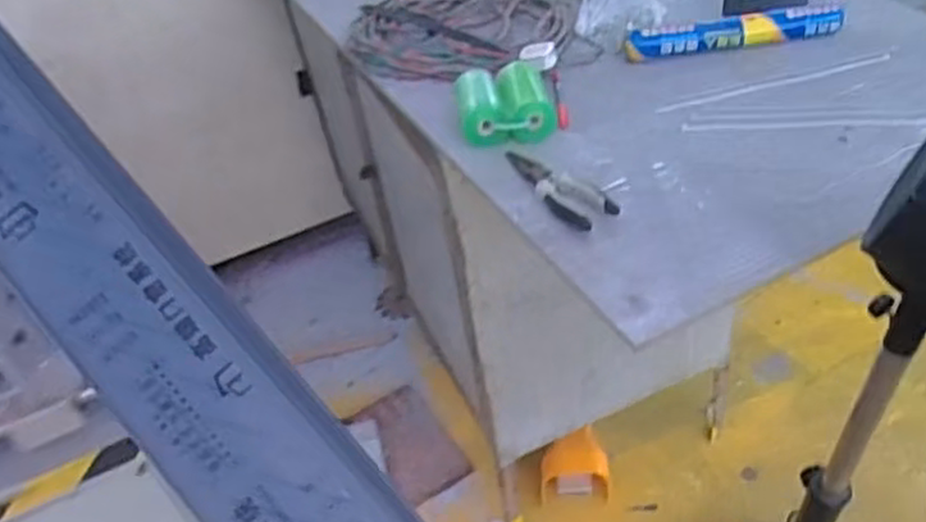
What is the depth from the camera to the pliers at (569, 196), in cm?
94.3
